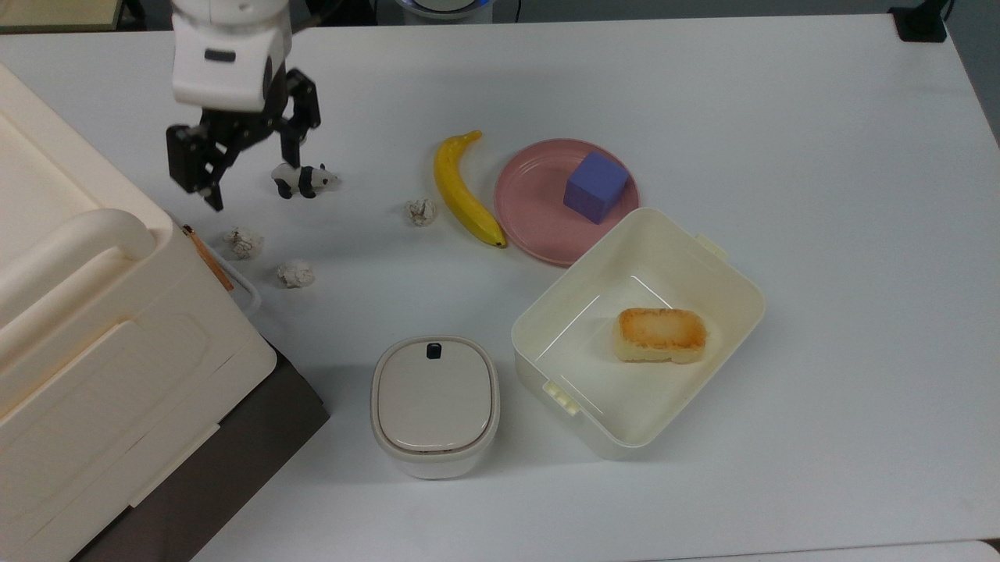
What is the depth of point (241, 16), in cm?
50.5
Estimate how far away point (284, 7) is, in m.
0.533
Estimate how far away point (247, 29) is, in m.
0.514
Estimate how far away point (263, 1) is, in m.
0.508
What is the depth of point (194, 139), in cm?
60.1
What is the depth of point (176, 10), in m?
0.512
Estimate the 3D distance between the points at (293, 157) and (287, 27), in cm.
18.4
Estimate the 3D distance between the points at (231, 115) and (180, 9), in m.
0.098
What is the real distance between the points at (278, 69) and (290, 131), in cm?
9.9
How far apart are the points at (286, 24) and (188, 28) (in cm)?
7.2
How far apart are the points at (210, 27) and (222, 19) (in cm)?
1.2
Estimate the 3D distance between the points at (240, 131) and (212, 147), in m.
0.041
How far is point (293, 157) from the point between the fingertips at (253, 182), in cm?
4.7
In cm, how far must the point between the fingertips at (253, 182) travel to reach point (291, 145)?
5.4
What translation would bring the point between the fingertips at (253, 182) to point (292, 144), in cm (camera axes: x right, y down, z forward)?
4.2, -3.7, -0.8
